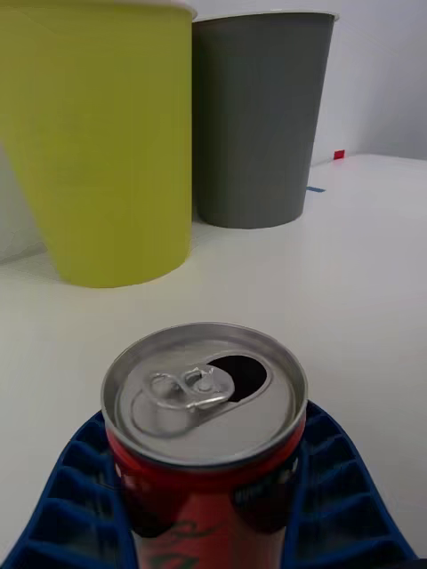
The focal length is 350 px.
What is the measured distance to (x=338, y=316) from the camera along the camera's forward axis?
281 mm

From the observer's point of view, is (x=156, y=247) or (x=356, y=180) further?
(x=356, y=180)

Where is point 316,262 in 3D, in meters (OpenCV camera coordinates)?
(0.109, -0.025, 0.368)

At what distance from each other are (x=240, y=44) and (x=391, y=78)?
666 millimetres

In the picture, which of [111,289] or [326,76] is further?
[326,76]

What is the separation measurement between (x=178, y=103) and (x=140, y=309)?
184mm

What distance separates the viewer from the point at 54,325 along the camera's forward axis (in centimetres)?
30.0

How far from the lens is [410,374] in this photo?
0.715ft

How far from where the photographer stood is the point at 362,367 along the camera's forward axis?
0.746ft

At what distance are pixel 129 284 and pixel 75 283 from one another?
5.8cm

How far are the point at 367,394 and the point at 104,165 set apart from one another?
10.06 inches

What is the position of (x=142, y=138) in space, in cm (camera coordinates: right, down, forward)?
(-5.7, -12.2, 28.6)

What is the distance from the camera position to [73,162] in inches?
10.95

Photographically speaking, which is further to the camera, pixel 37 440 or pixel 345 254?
pixel 345 254

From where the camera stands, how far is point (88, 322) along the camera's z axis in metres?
0.30

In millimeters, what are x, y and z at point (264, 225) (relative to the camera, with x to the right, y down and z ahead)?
(69, -80, 461)

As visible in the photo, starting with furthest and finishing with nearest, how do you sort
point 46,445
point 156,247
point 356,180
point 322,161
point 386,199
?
point 322,161
point 356,180
point 386,199
point 156,247
point 46,445

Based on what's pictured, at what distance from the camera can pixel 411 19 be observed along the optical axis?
0.78m

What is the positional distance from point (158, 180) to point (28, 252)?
0.737ft

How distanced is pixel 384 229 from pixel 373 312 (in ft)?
0.65

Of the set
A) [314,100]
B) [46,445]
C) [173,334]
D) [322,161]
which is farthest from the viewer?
[322,161]

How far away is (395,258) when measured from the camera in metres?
0.36

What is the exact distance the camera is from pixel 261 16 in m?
0.33
